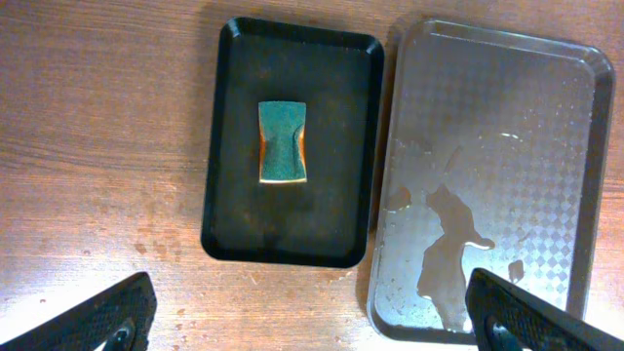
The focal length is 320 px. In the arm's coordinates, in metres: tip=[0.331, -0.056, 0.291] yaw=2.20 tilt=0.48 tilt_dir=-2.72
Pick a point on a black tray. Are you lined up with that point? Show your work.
Black tray: at (287, 223)
Going straight down, the gripper lands at: (288, 205)
Error right in the picture ≈ -0.001 m
Error up in the picture ≈ -0.024 m
Picture right, in the arm's axes = (cos(yaw), sin(yaw)) = (cos(2.20), sin(2.20)) = (-0.589, 0.808)
Picture up, in the arm's axes = (-sin(yaw), cos(yaw)) = (-0.808, -0.589)
Move = error right * picture right + error up * picture up = -0.001 * (-0.589, 0.808) + (-0.024) * (-0.808, -0.589) = (0.020, 0.013) m
Target = tip + move = (0.331, -0.056) + (0.020, 0.013) = (0.351, -0.043) m
Distance to move = sqrt(0.020^2 + 0.013^2) = 0.024 m
Lined up (within 0.02 m)? 0.024 >= 0.02, so no
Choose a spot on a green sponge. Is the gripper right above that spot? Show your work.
Green sponge: at (283, 113)
Going straight down, the gripper lands at: (288, 205)
Error right in the picture ≈ -0.007 m
Error up in the picture ≈ 0.108 m
Picture right, in the arm's axes = (cos(yaw), sin(yaw)) = (cos(2.20), sin(2.20)) = (-0.589, 0.808)
Picture up, in the arm's axes = (-sin(yaw), cos(yaw)) = (-0.808, -0.589)
Move = error right * picture right + error up * picture up = -0.007 * (-0.589, 0.808) + 0.108 * (-0.808, -0.589) = (-0.083, -0.069) m
Target = tip + move = (0.331, -0.056) + (-0.083, -0.069) = (0.248, -0.125) m
Distance to move = sqrt((-0.083)^2 + (-0.069)^2) = 0.108 m
Lined up (within 0.02 m)? 0.108 >= 0.02, so no
